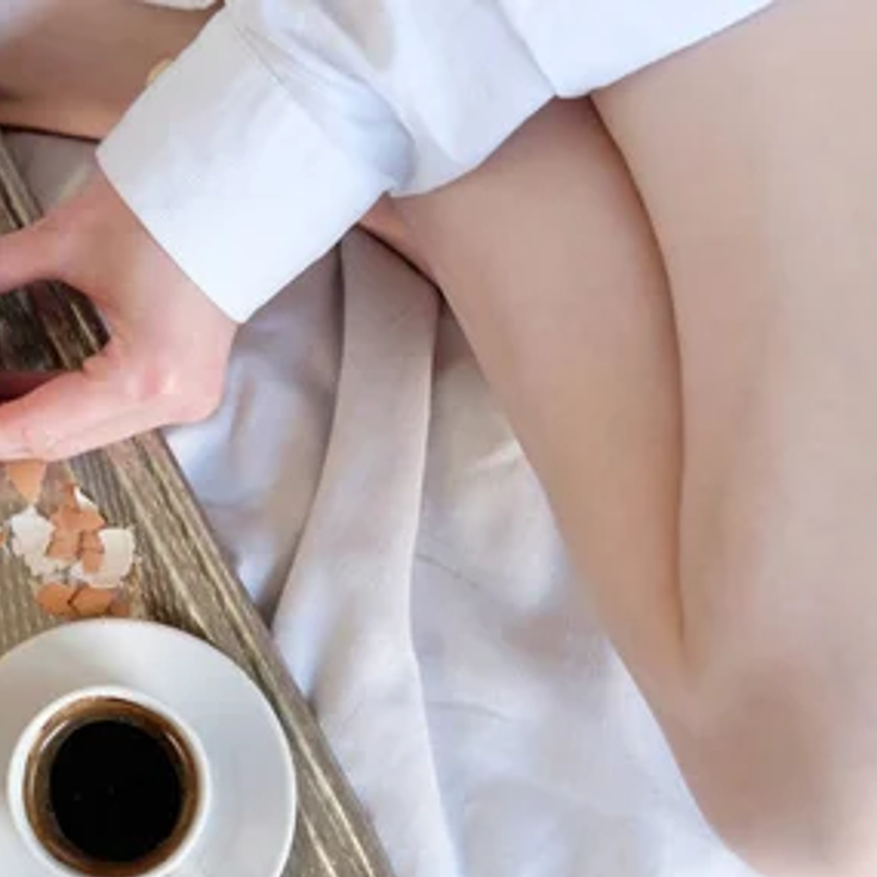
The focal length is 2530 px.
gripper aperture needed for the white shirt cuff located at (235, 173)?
73 millimeters.
